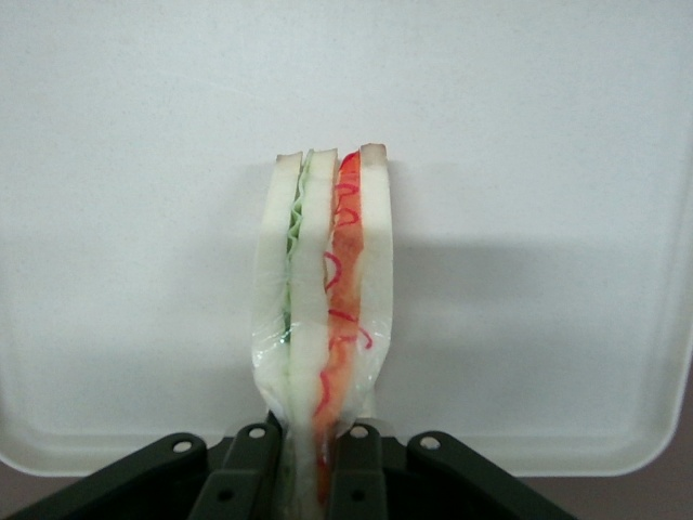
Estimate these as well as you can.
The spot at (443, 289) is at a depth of 0.22 m.
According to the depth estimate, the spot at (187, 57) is 0.19 m from the camera.
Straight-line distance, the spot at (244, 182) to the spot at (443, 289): 0.11 m.
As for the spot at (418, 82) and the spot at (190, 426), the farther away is the spot at (190, 426).
